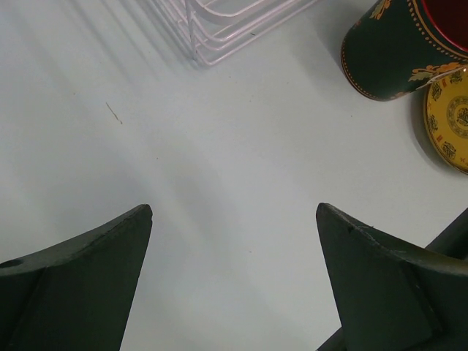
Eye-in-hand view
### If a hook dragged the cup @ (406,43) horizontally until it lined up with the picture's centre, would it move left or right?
Left

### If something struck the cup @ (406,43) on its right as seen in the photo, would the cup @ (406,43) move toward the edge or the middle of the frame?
The middle

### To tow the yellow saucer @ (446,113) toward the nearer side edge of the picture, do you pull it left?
No

